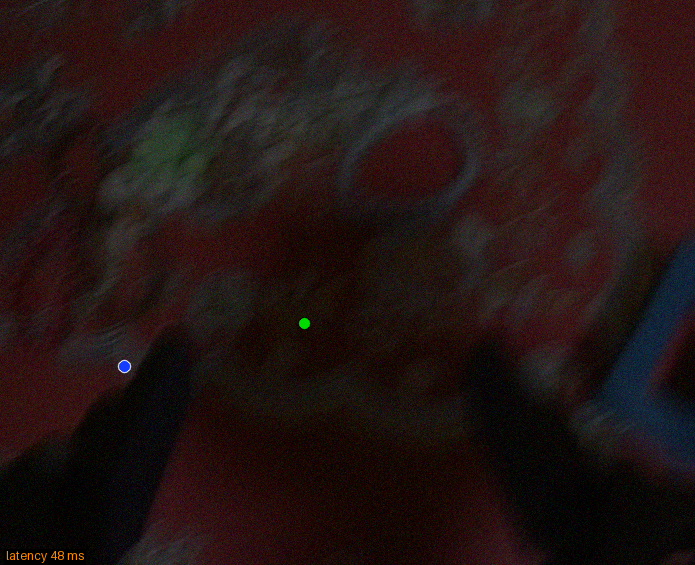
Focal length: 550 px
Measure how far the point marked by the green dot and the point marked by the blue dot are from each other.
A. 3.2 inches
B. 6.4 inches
A
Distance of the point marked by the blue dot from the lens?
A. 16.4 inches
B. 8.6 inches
B
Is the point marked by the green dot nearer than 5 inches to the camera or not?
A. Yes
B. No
B
